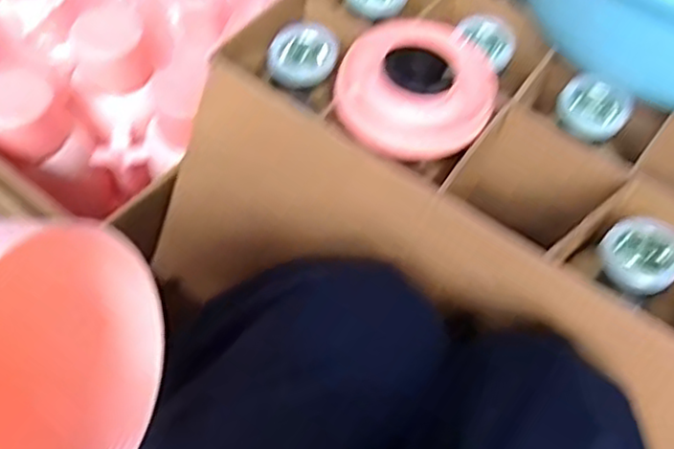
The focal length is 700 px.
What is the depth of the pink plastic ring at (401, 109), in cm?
57.6
